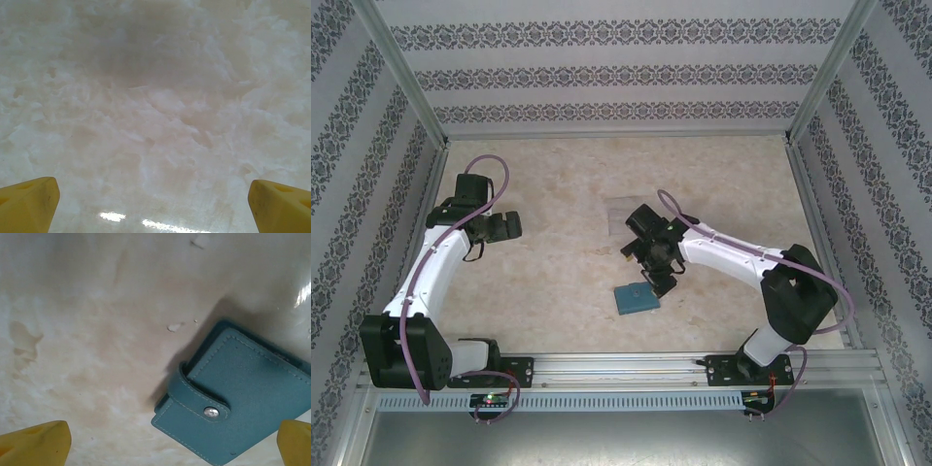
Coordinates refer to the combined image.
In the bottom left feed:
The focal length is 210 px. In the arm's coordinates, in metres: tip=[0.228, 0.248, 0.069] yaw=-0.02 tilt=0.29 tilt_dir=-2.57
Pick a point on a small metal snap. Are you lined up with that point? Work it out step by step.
Small metal snap: at (211, 412)
Spot straight below the gripper: (190, 369)
Error right in the picture ≈ 0.016 m
Error up in the picture ≈ -0.027 m
Picture right, in the arm's axes = (cos(yaw), sin(yaw)) = (cos(-0.02), sin(-0.02)) = (1.000, -0.020)
Picture up, in the arm's axes = (-sin(yaw), cos(yaw)) = (0.020, 1.000)
Move = error right × picture right + error up × picture up = 0.016 × (1.000, -0.020) + (-0.027) × (0.020, 1.000) = (0.015, -0.027) m
New position = tip + move = (0.228, 0.248) + (0.015, -0.027) = (0.243, 0.221) m
Distance to move = √(0.015² + (-0.027)²) = 0.031 m
Lined up (within 0.02 m)? 0.031 ≥ 0.02, so no
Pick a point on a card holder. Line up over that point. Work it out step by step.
Card holder: at (243, 391)
Spot straight below the gripper: (190, 369)
Error right in the picture ≈ 0.032 m
Error up in the picture ≈ -0.009 m
Picture right, in the arm's axes = (cos(yaw), sin(yaw)) = (cos(-0.02), sin(-0.02)) = (1.000, -0.020)
Picture up, in the arm's axes = (-sin(yaw), cos(yaw)) = (0.020, 1.000)
Move = error right × picture right + error up × picture up = 0.032 × (1.000, -0.020) + (-0.009) × (0.020, 1.000) = (0.032, -0.010) m
New position = tip + move = (0.228, 0.248) + (0.032, -0.010) = (0.260, 0.238) m
Distance to move = √(0.032² + (-0.010)²) = 0.034 m
Already lined up (within 0.02 m)? 0.034 ≥ 0.02, so no
